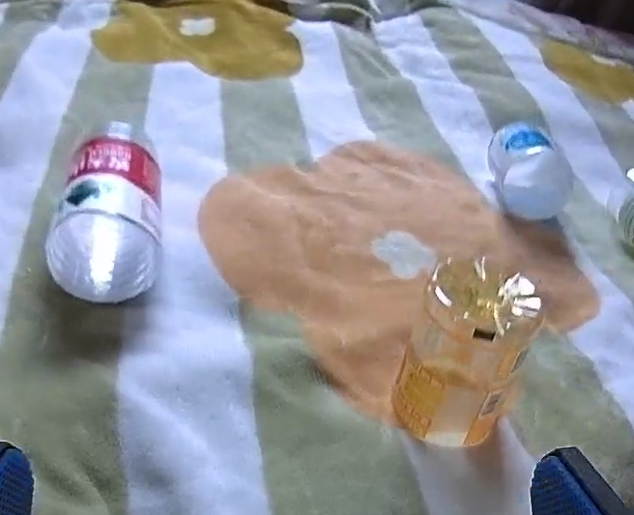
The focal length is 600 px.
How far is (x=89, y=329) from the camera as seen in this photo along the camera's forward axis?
12.04 inches

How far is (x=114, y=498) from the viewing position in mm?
233

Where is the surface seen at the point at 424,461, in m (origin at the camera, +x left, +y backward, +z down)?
(-0.054, -0.278, 0.100)

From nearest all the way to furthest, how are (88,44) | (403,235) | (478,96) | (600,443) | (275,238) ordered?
1. (600,443)
2. (275,238)
3. (403,235)
4. (88,44)
5. (478,96)

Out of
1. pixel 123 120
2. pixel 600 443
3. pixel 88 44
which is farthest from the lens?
pixel 88 44

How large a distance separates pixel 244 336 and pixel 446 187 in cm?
24.4

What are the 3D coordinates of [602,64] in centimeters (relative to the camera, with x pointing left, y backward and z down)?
(-40.6, -74.5, -27.5)

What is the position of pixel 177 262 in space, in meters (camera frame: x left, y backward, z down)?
(0.085, -0.357, 0.003)

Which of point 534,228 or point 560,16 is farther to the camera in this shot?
point 560,16

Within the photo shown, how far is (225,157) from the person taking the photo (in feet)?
1.54

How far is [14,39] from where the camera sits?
555 millimetres

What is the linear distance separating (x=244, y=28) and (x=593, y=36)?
0.78m

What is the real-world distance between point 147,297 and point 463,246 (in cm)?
22.5

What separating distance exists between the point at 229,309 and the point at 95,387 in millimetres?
97

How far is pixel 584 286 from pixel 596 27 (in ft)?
3.13

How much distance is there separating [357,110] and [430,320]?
13.99 inches

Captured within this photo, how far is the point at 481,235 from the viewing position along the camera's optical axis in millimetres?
436

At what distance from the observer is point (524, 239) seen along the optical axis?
44.1 centimetres

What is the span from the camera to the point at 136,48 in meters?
0.59

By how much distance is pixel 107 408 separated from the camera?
0.26 metres

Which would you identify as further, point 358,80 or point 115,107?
point 358,80

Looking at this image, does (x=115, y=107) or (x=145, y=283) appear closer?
(x=145, y=283)

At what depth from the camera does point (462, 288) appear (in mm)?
271
